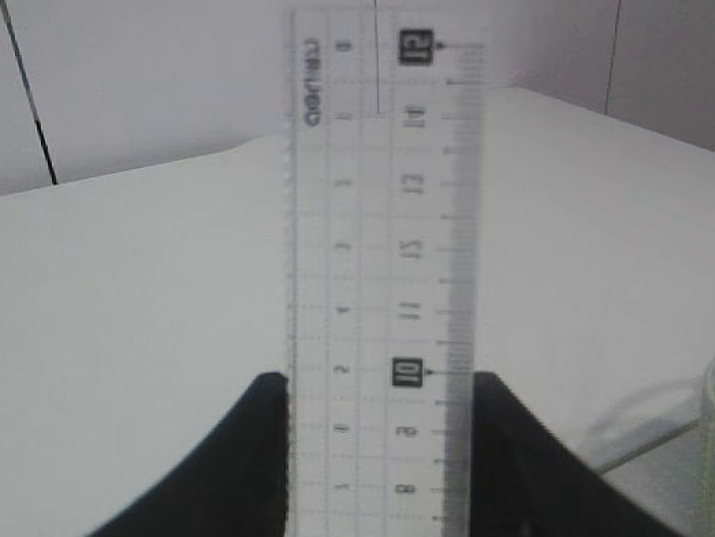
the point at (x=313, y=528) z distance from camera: 12 cm
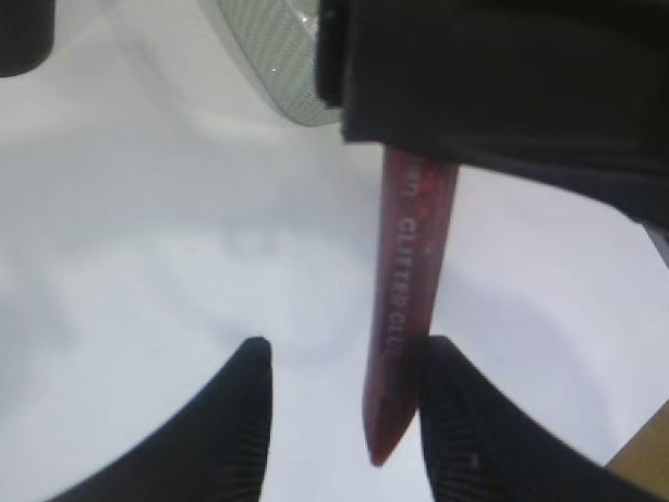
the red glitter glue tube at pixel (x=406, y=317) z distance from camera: 12 cm
